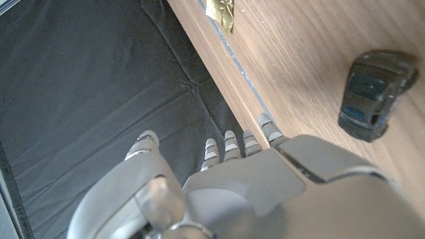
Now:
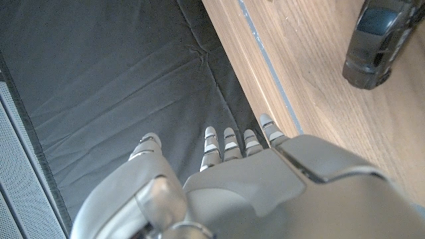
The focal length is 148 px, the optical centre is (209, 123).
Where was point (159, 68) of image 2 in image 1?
[151, 103]
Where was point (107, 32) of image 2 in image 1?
[98, 73]
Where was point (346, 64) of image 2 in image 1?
[341, 116]
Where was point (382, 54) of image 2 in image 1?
[378, 115]
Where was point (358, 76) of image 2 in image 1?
[355, 129]
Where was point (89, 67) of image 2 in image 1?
[79, 108]
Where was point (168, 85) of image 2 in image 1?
[160, 120]
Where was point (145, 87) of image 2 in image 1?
[137, 124]
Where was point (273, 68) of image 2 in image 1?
[264, 104]
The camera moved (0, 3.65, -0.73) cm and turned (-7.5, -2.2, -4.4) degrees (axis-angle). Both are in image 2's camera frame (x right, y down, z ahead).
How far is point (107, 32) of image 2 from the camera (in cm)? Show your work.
Match in image 1: (98, 73)
Lens distortion: small, but non-square pixels can throw off triangulation
Estimated depth ≈ 58.2 cm
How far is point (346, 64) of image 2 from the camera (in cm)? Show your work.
Match in image 1: (341, 116)
Lens distortion: small, but non-square pixels can throw off triangulation
Estimated depth ≈ 13.4 cm
